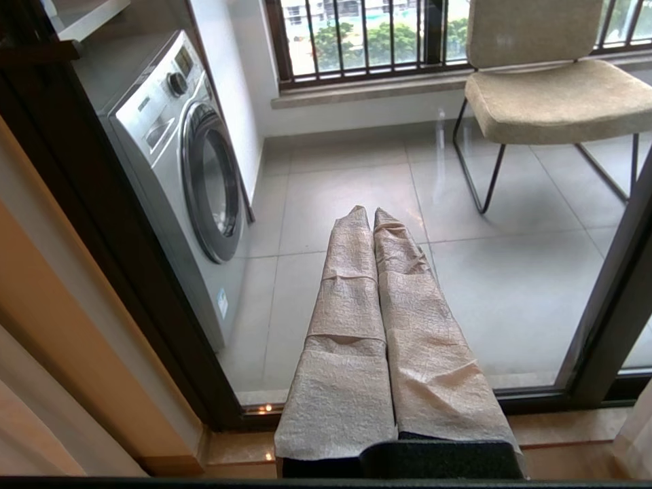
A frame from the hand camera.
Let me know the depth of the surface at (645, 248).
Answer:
The z-distance from the camera to the surface at (645, 248) is 72.3 centimeters.
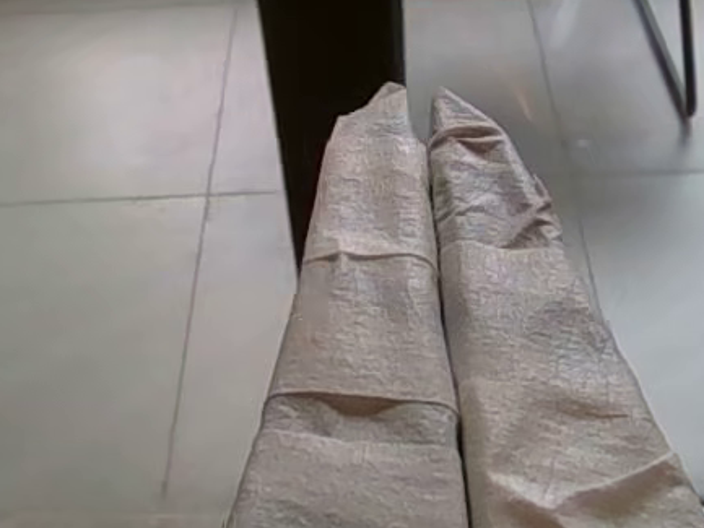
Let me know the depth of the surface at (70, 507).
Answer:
The z-distance from the camera to the surface at (70, 507) is 128.1 centimeters.
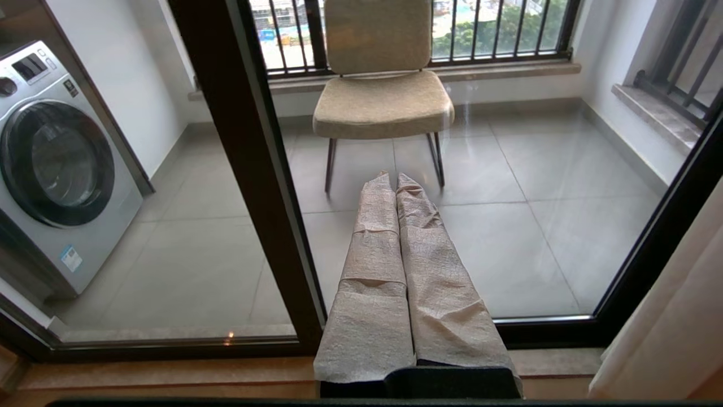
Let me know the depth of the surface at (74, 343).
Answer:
The z-distance from the camera to the surface at (74, 343) is 121.2 centimeters.
